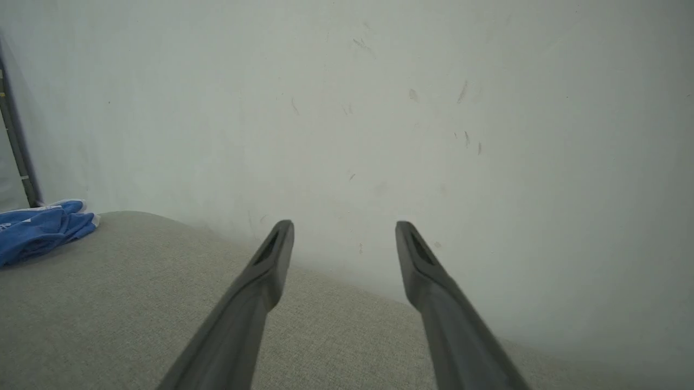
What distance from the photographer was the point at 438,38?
0.318m

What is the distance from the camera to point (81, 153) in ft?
2.880

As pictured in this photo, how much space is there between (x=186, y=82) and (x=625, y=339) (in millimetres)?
827

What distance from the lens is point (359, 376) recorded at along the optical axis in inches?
9.53

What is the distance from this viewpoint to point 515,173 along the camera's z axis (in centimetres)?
32.3

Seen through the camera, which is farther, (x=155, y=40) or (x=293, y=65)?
(x=155, y=40)

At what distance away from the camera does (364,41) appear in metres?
0.358

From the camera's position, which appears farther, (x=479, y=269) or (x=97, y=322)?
(x=479, y=269)

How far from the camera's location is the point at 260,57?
445 millimetres

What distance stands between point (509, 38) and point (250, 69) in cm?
38.7

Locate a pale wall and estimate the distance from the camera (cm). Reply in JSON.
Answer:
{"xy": [379, 108], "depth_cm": 37.6}

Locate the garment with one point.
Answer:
(37,230)

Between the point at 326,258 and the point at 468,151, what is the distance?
31.7 cm

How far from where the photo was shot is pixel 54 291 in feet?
0.950

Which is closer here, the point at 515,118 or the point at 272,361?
the point at 272,361

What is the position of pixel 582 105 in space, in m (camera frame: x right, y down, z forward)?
(0.251, -0.092, 0.275)

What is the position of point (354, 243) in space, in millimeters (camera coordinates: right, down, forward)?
(18, 89, 474)

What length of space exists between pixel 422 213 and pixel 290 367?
258 millimetres

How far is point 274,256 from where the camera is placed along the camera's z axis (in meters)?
0.085
